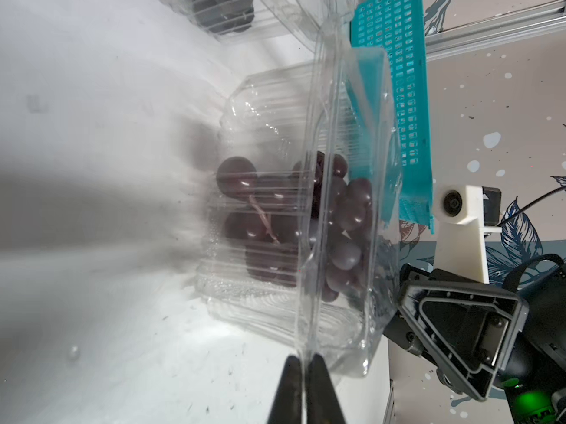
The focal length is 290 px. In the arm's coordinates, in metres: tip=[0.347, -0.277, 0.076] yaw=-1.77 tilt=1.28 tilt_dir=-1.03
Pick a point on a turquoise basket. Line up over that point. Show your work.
Turquoise basket: at (386, 24)
Spot straight below the gripper: (164, 349)
Offset right in the picture ≈ 0.275 m
Offset up in the picture ≈ 0.351 m
Picture right, in the arm's axes = (cos(yaw), sin(yaw)) = (cos(-1.77), sin(-1.77)) = (-0.198, -0.980)
Picture up, in the arm's axes = (-sin(yaw), cos(yaw)) = (0.980, -0.198)
Move = offset right × picture right + offset up × picture up = 0.275 × (-0.198, -0.980) + 0.351 × (0.980, -0.198) = (0.290, -0.339) m
New position = tip + move = (0.347, -0.277) + (0.290, -0.339) = (0.637, -0.616) m
Length of the move = √(0.290² + (-0.339)²) = 0.446 m
Lined up before the move (within 0.02 m)? 0.446 ≥ 0.02, so no
